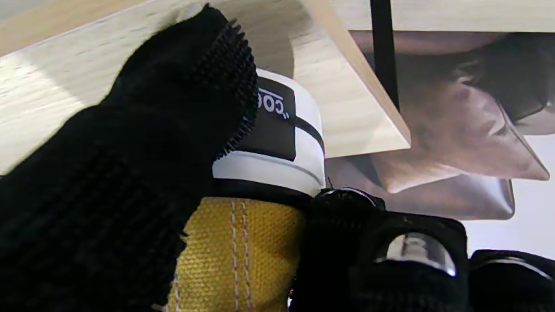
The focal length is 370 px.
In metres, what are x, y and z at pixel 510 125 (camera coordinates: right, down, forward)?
(0.238, -0.031, 0.363)

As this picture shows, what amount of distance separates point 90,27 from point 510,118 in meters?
0.390

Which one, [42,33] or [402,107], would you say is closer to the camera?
[42,33]

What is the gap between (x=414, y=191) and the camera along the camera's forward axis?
1.152 ft

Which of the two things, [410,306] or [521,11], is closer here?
[410,306]

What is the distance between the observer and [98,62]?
11.7 cm

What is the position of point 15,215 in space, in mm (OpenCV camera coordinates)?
(-35, 8, 52)

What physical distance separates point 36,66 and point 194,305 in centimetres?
8.4

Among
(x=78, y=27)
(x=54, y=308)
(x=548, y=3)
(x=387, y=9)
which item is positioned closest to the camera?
(x=54, y=308)

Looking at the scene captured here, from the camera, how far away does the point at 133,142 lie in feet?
0.210

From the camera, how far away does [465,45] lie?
38.4cm

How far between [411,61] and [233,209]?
1.117 ft

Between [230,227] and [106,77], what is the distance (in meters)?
0.066

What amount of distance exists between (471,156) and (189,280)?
0.337 m

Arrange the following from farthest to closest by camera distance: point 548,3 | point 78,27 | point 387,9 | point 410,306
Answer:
point 548,3
point 387,9
point 78,27
point 410,306

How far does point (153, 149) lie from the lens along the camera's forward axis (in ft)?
0.214

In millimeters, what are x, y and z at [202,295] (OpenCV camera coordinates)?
(-19, 35, 95)

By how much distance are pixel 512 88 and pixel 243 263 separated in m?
0.386

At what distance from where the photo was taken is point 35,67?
0.118m

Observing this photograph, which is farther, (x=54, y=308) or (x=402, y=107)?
(x=402, y=107)

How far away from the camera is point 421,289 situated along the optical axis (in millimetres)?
75

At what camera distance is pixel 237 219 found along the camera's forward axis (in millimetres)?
98

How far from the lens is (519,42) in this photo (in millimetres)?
384
